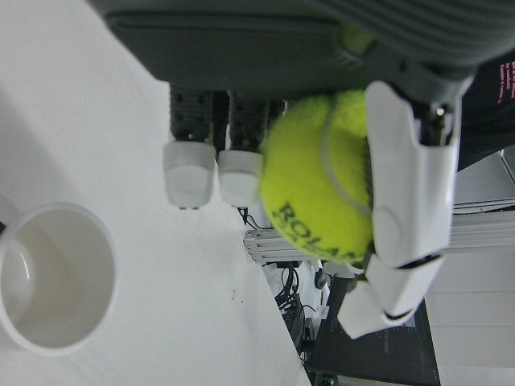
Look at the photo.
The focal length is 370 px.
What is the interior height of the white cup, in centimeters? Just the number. 8.0
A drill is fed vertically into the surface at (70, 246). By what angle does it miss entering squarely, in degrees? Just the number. 88
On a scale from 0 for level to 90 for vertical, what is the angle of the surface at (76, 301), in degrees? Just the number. 90
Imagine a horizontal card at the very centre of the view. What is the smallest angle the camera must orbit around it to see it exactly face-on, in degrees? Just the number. 68
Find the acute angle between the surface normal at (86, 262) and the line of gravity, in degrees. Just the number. 89
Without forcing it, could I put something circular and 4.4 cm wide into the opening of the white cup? yes
